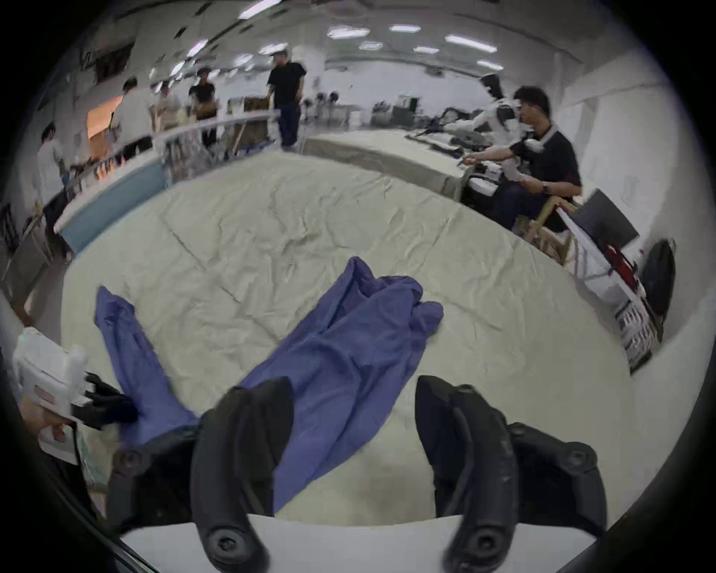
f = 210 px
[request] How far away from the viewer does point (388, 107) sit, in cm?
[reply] Point (388, 107) sits about 531.5 centimeters away.
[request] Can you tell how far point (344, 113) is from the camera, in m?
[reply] Maybe 5.072 meters.
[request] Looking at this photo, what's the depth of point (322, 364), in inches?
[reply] About 10.2 inches from the camera.
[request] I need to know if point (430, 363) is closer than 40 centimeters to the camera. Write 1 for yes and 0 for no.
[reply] 1
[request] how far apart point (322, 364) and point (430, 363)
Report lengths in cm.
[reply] Somewhere around 15.5 centimeters.
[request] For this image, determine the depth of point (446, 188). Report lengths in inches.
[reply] About 41.0 inches from the camera.
